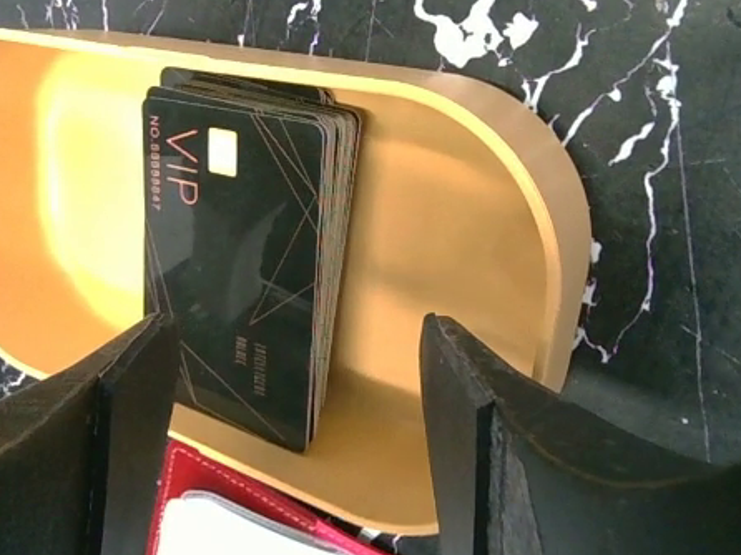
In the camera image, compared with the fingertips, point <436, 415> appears lower.
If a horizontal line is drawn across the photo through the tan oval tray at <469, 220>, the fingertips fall below it.
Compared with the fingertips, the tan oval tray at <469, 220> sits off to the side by 4 cm to the right.
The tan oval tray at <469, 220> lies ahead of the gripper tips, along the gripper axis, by 4 cm.
